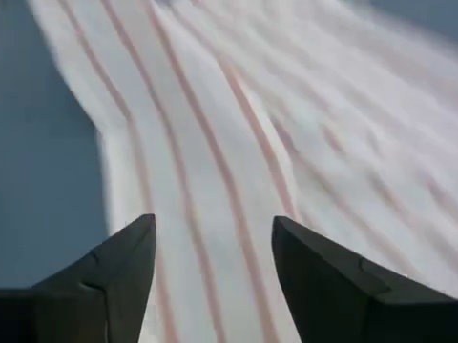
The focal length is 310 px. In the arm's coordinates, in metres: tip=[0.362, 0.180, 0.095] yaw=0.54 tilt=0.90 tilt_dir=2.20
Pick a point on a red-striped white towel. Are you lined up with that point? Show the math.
Red-striped white towel: at (276, 108)
Spot straight below the gripper: (221, 285)
Gap right in the picture ≈ 0.057 m
Gap up in the picture ≈ 0.153 m
Picture right, in the arm's axes = (cos(yaw), sin(yaw)) = (cos(0.54), sin(0.54)) = (0.858, 0.514)
Picture up, in the arm's axes = (-sin(yaw), cos(yaw)) = (-0.514, 0.858)
Move = gap right × picture right + gap up × picture up = 0.057 × (0.858, 0.514) + 0.153 × (-0.514, 0.858) = (-0.030, 0.161) m
New position = tip + move = (0.362, 0.180) + (-0.030, 0.161) = (0.332, 0.341) m
Length of the move = √((-0.030)² + 0.161²) = 0.164 m
Lined up (within 0.02 m)? 0.164 ≥ 0.02, so no
